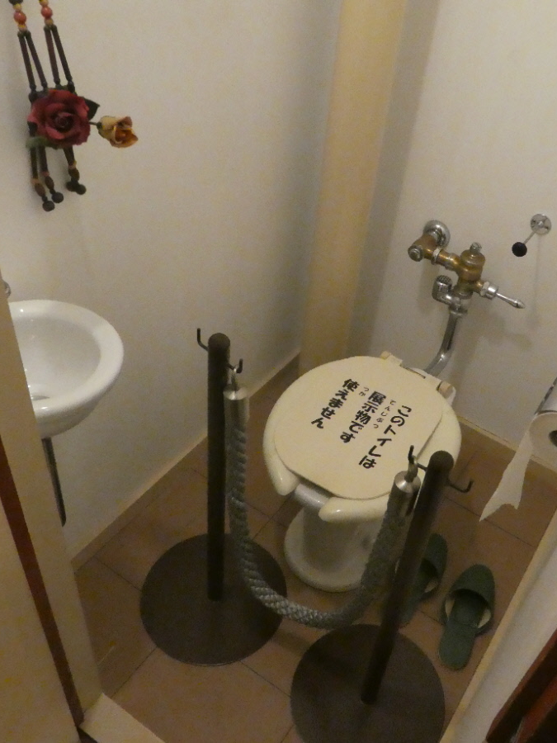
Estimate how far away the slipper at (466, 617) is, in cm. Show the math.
Opposite edges: (472, 565), (461, 669)
Real span across the view ≈ 21.6 cm
Apparent span = √((472 − 461)² + (669 − 565)²) = 105 px
Focal length ≈ 690 px
Distance = focal length × real span ÷ apparent span = 690 × 21.6 ÷ 105 = 141.9 cm
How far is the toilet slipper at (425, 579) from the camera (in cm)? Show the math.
Opposite edges: (435, 533), (403, 626)
Real span across the view ≈ 21.1 cm
Apparent span = √((435 − 403)² + (626 − 533)²) = 98 px
Distance = focal length × real span ÷ apparent span = 690 × 21.1 ÷ 98 = 148.6 cm
